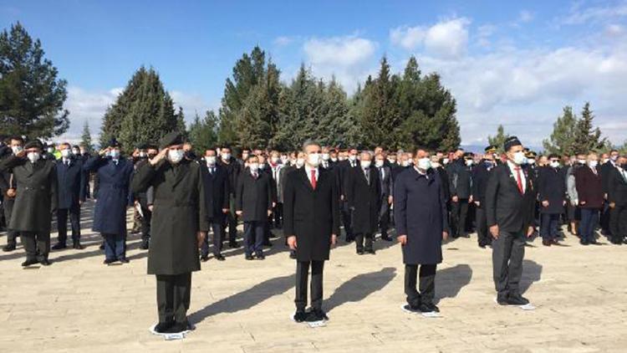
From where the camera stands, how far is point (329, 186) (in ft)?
19.7

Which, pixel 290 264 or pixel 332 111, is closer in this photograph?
pixel 290 264

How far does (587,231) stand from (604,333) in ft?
24.3

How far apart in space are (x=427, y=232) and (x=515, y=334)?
147 cm

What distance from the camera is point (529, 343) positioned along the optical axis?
202 inches

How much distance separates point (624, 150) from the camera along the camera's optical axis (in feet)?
113

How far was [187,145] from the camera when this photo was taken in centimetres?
850

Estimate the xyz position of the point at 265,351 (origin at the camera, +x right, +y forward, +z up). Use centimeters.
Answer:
(-46, 483, -166)

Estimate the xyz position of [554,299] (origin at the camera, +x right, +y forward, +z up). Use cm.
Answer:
(328, 691, -167)

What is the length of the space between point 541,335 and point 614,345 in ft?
2.22

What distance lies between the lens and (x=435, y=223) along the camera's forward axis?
6.25 m

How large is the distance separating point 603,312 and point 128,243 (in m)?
9.16

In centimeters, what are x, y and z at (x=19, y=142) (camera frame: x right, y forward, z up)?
(-540, 935, 62)

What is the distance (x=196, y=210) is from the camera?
5566mm

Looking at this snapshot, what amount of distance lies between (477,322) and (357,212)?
188 inches

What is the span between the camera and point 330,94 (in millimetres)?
42094

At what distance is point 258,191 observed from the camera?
9766mm

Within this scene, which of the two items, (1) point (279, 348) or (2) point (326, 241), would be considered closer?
(1) point (279, 348)

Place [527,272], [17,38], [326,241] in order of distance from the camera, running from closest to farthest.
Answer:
[326,241], [527,272], [17,38]

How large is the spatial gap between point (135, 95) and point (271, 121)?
16557mm

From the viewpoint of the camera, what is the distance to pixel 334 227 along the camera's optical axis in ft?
19.7

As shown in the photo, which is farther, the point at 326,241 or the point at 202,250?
the point at 202,250

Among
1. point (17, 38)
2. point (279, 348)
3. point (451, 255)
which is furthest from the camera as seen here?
point (17, 38)
